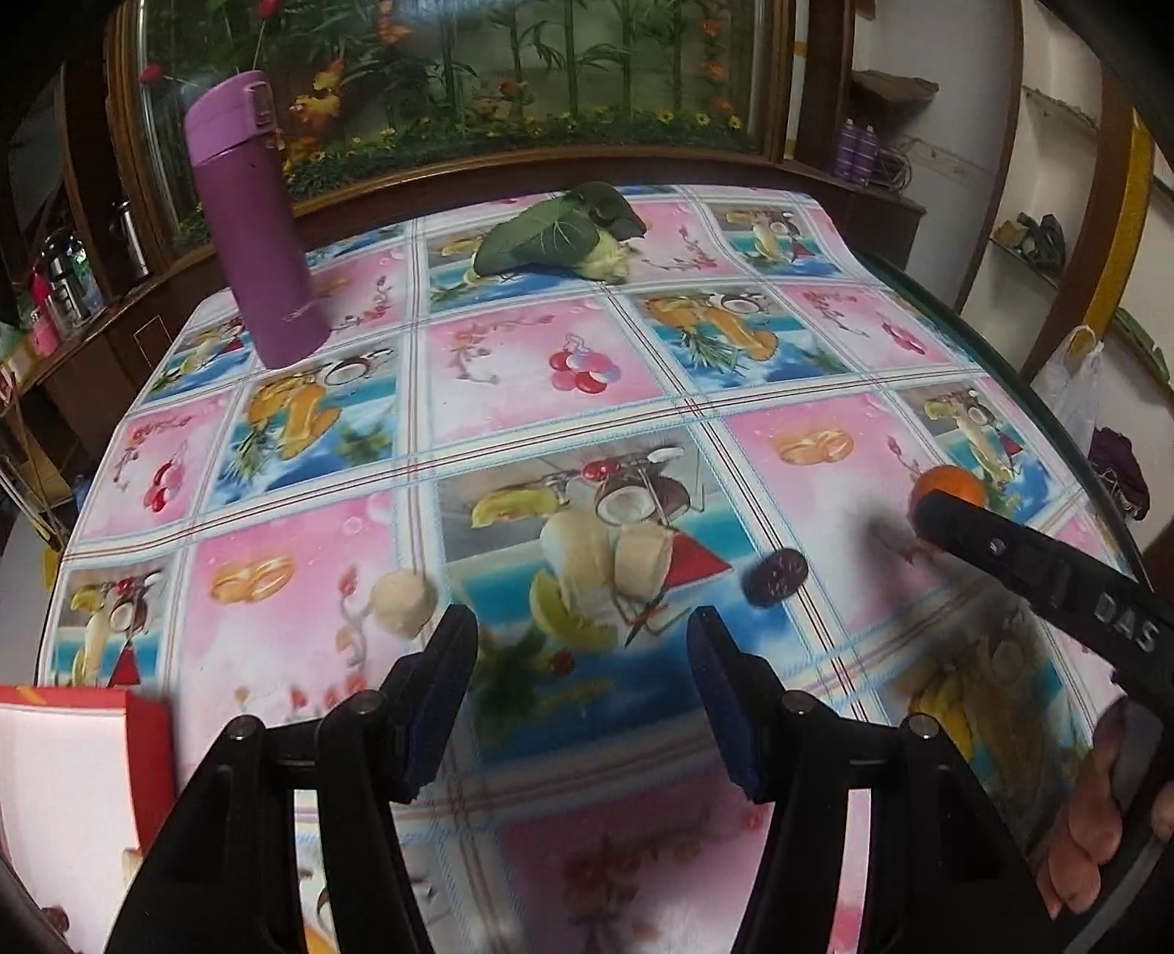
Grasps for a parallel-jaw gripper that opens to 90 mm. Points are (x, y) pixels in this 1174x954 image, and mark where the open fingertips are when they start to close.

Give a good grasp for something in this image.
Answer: [[365, 644], [452, 570]]

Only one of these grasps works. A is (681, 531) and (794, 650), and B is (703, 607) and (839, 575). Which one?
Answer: B

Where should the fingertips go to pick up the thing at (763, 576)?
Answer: [[745, 547], [803, 622]]

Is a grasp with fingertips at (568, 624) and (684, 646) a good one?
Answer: No

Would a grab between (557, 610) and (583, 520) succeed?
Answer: No

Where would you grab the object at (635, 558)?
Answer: [[584, 566], [692, 587]]

